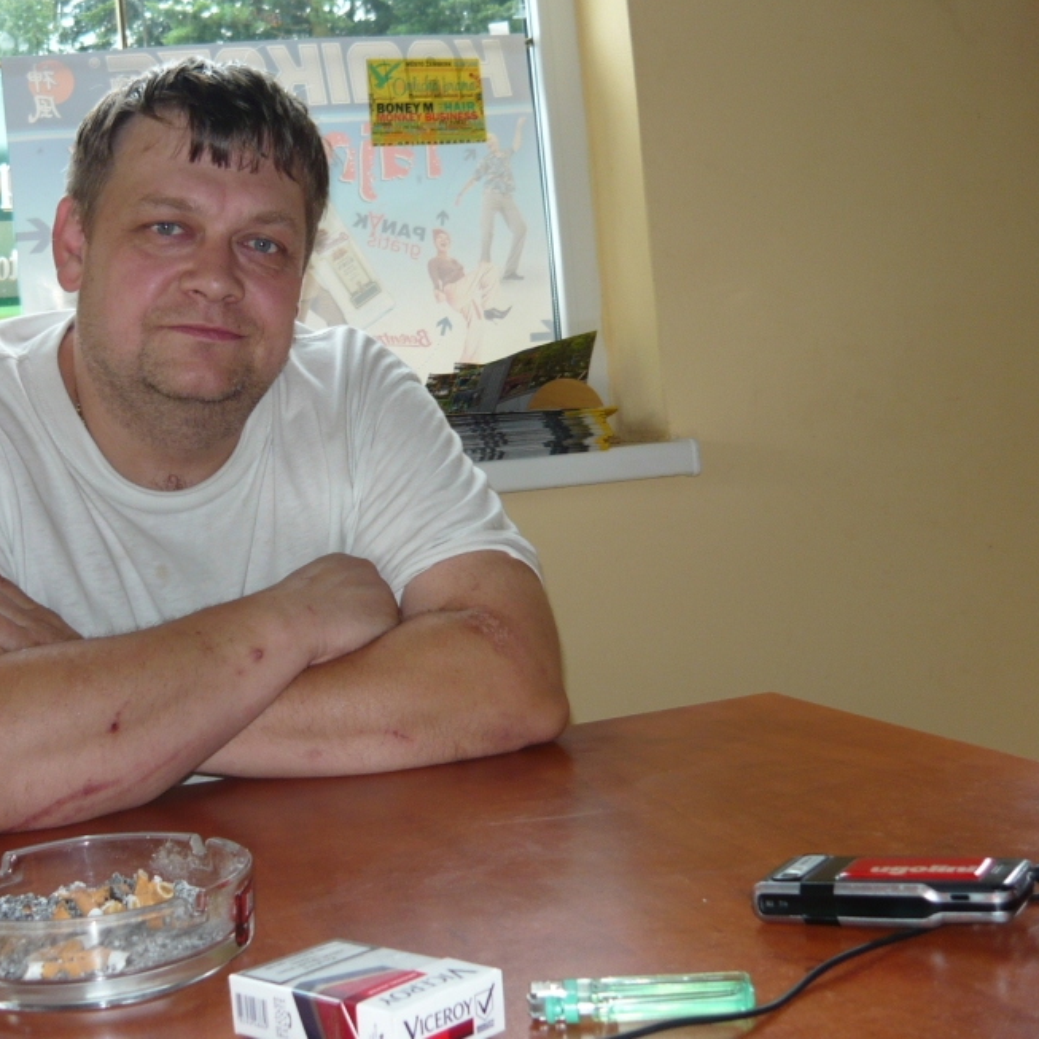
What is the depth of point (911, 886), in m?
0.677
